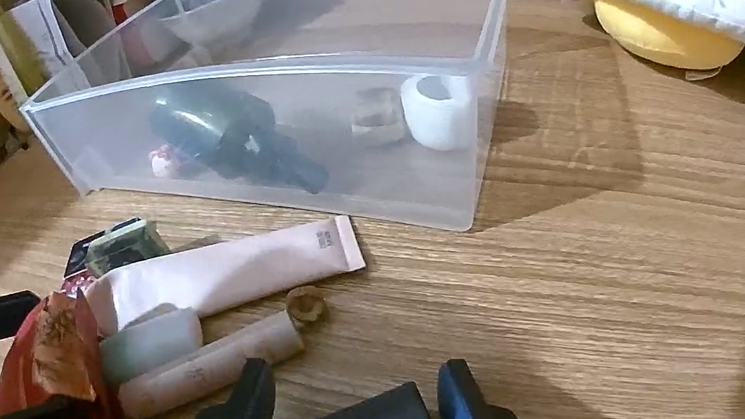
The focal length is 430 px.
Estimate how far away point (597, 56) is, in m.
0.234
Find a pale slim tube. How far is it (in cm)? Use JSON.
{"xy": [225, 275], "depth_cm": 16.1}
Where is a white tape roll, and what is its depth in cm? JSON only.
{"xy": [439, 107], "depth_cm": 12.1}
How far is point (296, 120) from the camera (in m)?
0.146
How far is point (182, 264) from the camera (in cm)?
16.2
